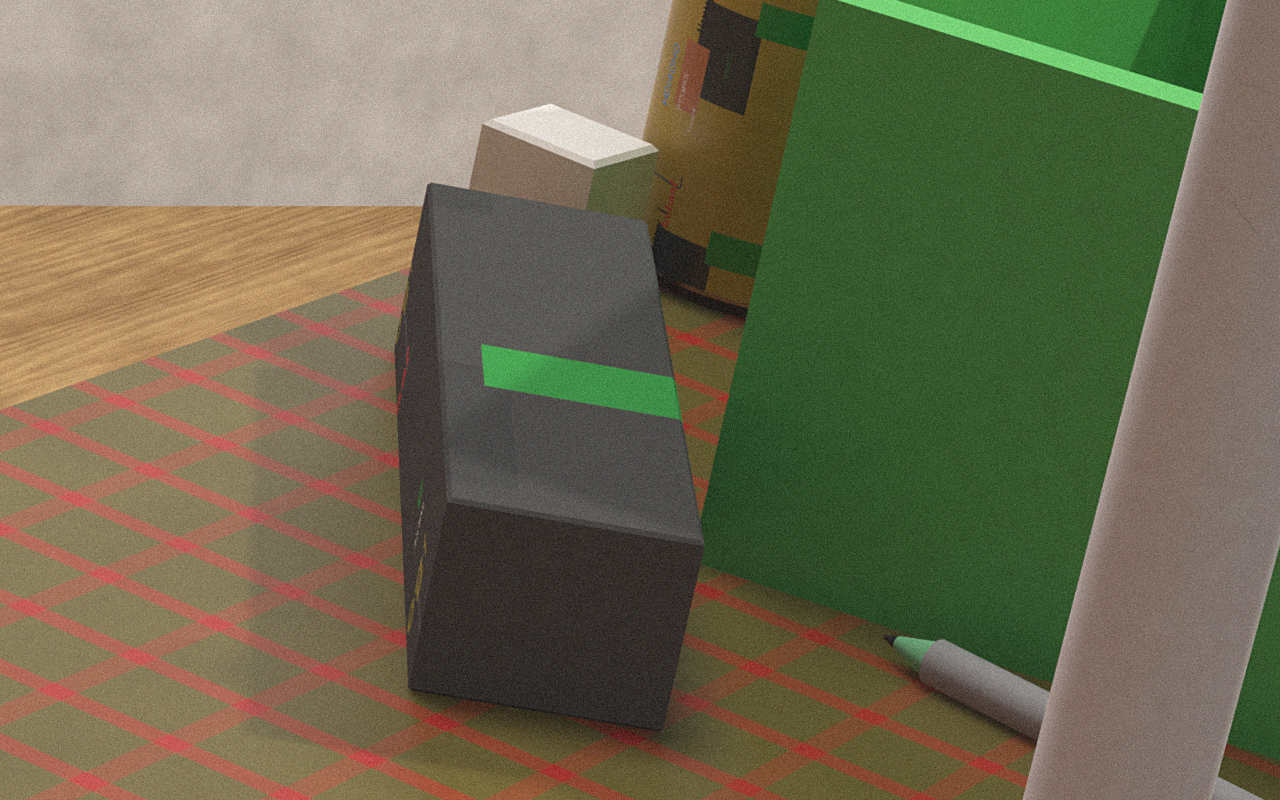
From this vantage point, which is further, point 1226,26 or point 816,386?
point 816,386

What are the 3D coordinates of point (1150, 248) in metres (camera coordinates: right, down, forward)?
(0.097, -0.029, 1.014)

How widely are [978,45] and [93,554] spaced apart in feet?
0.636

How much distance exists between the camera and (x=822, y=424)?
1047 millimetres

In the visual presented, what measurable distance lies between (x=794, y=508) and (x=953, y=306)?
55 mm

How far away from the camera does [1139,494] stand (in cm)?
67.3

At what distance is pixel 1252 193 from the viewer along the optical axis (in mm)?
657

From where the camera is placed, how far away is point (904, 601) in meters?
1.051

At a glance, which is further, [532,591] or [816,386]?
[816,386]

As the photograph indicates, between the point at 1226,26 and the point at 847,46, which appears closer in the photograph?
the point at 1226,26

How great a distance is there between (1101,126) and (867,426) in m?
0.079

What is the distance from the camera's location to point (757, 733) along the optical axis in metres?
0.991

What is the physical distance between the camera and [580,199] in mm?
1188

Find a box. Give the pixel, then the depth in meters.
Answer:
[541, 462], 0.989 meters

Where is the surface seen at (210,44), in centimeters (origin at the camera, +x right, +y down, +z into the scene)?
(-30.9, -25.6, 382.7)

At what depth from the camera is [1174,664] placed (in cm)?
67.7

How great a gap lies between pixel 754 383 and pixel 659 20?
2.991 m

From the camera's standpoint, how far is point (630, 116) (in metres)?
4.050
